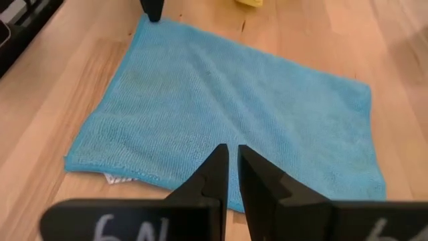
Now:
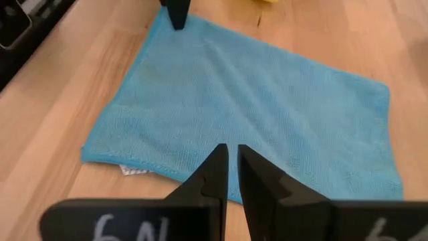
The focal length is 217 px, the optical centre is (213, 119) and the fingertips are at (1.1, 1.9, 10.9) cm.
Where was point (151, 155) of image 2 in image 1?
[136, 163]
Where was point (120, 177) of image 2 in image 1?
[104, 186]
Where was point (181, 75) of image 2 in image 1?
[166, 81]
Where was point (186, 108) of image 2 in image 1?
[172, 114]
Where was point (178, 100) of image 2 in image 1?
[164, 106]
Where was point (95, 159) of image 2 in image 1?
[79, 168]
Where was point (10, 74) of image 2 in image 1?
out of view
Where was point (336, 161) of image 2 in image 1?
[321, 162]
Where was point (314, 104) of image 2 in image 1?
[298, 107]
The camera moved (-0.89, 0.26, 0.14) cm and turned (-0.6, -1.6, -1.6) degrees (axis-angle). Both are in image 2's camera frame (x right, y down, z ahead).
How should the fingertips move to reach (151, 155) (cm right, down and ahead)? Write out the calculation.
Same point in image 1: (136, 163)
Lens distortion: small
Without the rotation = (136, 163) rotated by (0.6, 1.6, 1.6) degrees = (142, 158)
Parallax in x = 142 - 151 = -9 px, too small to triangulate
Depth ≈ 18.8 cm
Right of the camera = (x - centre x) × depth / focal length = (151 - 213) × 18.8 / 217 = -5.4 cm
Down from the camera = (y - centre y) × depth / focal length = (155 - 119) × 18.8 / 217 = 3.1 cm
Offset = (right, down, depth) - fingertips = (-5.4, 3.1, 18.8) - (1.1, 1.9, 10.9) = (-6.5, 1.2, 7.9) cm
Between the fingers? no
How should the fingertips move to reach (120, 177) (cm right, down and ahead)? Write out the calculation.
Same point in image 1: (104, 186)
Lens distortion: small
Without the rotation = (104, 186) rotated by (0.6, 1.6, 1.6) degrees = (110, 180)
Parallax in x = 110 - 120 = -10 px
Pixels from centre = 110 - 213 = -103 px
Depth = (focal length × move right - pixels from centre × move ahead) / parallax = (217 × (-0.89) - (-103) × 0.14) / (-10) = (-193.13 - (-14.42)) / (-10) = -178.71 / (-10) = 17.9 cm
Right of the camera = (x - centre x) × depth / focal length = (120 - 213) × 17.9 / 217 = -7.7 cm
Down from the camera = (y - centre y) × depth / focal length = (177 - 119) × 17.9 / 217 = 4.8 cm
Offset = (right, down, depth) - fingertips = (-7.7, 4.8, 17.9) - (1.1, 1.9, 10.9) = (-8.8, 2.9, 7.0) cm
Between the fingers? no
